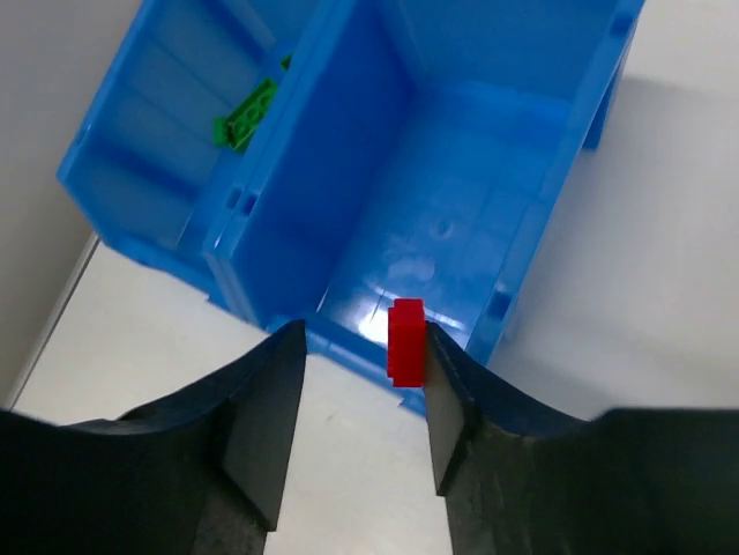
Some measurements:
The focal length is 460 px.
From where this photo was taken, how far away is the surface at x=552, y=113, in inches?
The camera is 12.1 inches from the surface at x=552, y=113.
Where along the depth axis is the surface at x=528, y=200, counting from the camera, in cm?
The camera is 30.0 centimetres from the surface at x=528, y=200.
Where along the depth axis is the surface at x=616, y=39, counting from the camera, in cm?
The surface at x=616, y=39 sits about 19.5 centimetres away.
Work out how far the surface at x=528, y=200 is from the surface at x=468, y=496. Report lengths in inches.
I get 10.2 inches.
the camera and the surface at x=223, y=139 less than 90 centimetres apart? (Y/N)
Y
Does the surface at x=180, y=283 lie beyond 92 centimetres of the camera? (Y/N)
N
